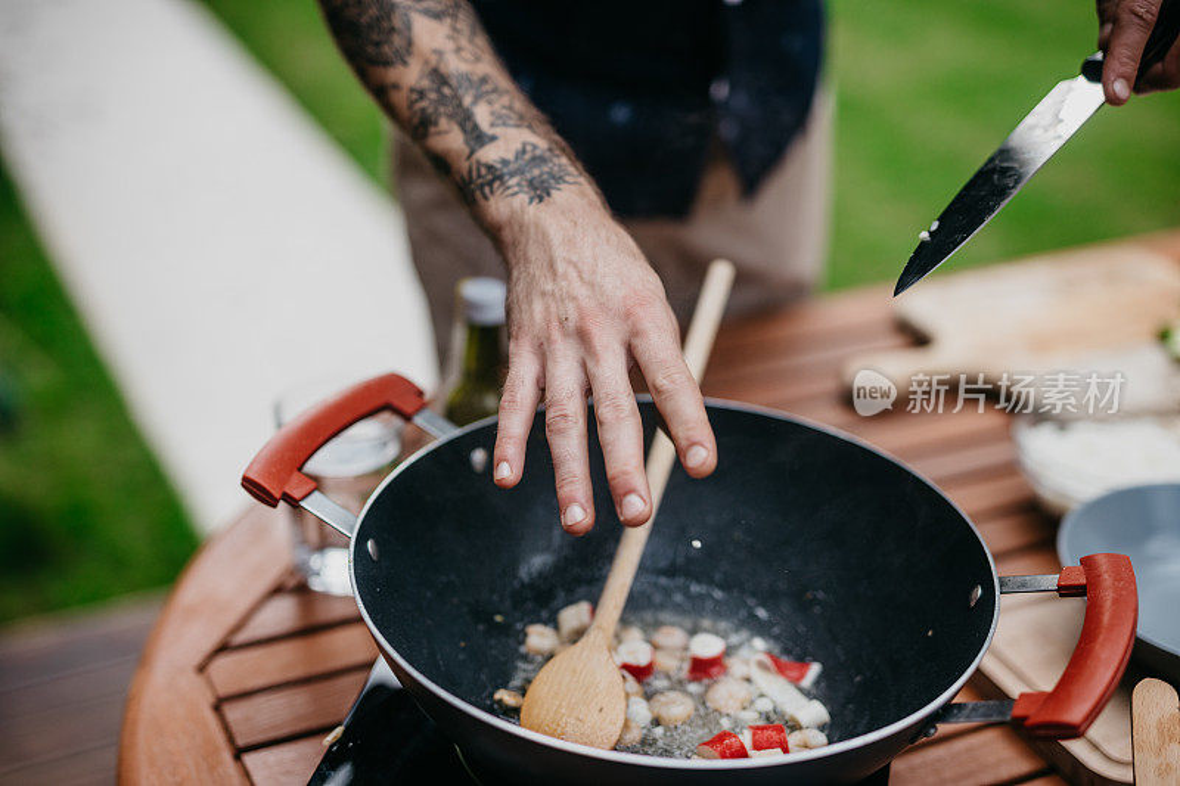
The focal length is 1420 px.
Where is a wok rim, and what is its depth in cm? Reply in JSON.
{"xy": [671, 761], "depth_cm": 57.6}
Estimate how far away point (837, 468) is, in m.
0.783
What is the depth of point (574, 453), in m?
0.656
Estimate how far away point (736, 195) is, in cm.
115.5
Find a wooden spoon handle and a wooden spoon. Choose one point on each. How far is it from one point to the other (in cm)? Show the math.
Wooden spoon handle: pixel (665, 449), depth ≈ 78.3 cm
Wooden spoon: pixel (592, 662), depth ≈ 71.7 cm
Offset across the image ≈ 11.3 cm
Depth offset = 78.3 − 71.7 = 6.6 cm
Distance = √(offset across the image² + depth offset²) = √(11.3² + 6.6²) = 13.1 cm
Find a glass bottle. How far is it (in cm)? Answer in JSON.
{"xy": [478, 353], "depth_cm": 87.8}
